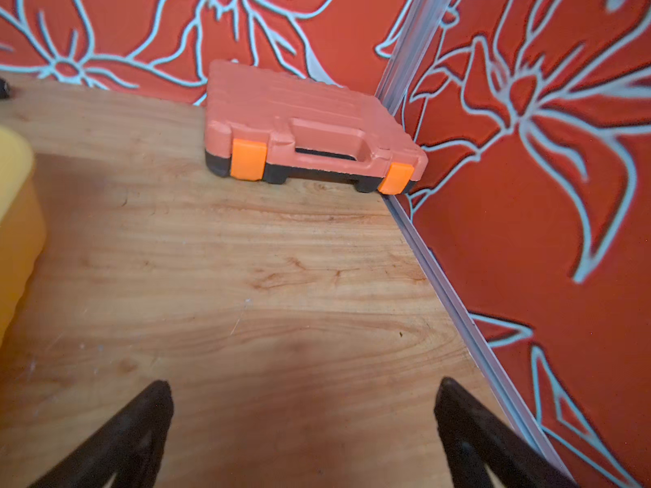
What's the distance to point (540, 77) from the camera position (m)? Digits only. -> 0.282
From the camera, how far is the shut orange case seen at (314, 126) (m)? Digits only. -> 0.327
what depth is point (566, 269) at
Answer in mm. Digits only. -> 263
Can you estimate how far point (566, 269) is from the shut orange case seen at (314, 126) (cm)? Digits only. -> 28.2
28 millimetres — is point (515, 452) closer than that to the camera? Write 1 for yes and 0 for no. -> 0
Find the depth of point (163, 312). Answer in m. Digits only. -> 0.181
